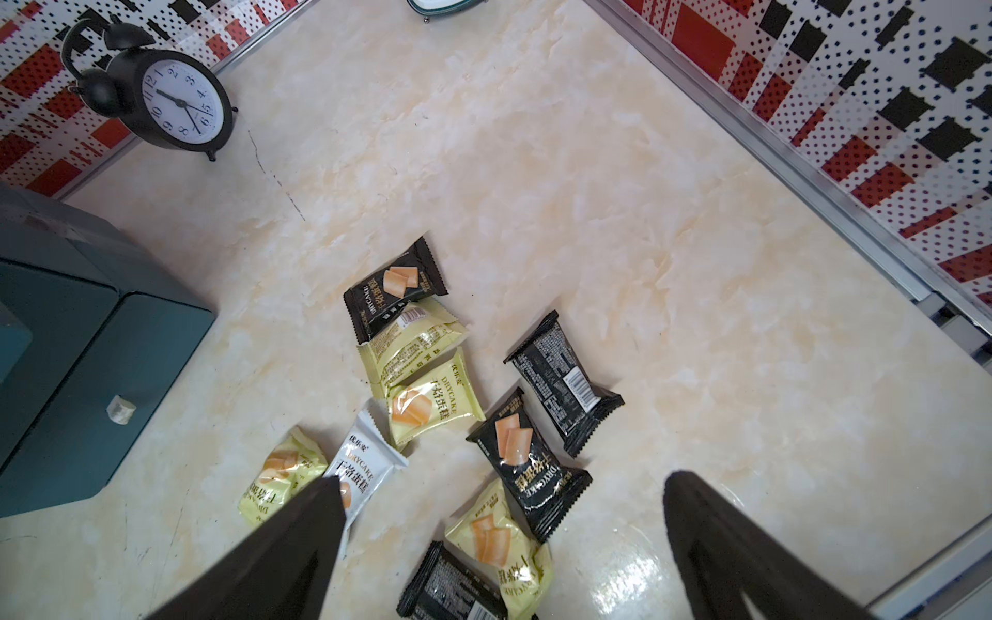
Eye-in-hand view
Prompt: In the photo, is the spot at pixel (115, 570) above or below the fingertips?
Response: below

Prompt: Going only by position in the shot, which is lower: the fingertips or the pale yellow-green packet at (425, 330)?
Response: the fingertips

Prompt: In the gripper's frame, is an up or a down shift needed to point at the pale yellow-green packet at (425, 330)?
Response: down

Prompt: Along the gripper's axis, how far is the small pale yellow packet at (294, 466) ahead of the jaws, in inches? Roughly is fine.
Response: 5 inches

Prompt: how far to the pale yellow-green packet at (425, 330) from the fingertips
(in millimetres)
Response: 188 millimetres

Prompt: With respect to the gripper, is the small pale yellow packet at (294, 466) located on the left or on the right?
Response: left

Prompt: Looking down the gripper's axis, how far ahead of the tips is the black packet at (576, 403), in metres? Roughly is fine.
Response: 0.12 metres

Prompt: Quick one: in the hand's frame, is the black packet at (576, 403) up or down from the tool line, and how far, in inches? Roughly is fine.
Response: 3 inches down

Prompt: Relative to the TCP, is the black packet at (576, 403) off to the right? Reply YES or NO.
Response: YES

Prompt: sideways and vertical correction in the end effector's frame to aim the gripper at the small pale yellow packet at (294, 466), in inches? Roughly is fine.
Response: 6 inches to the left; 5 inches down

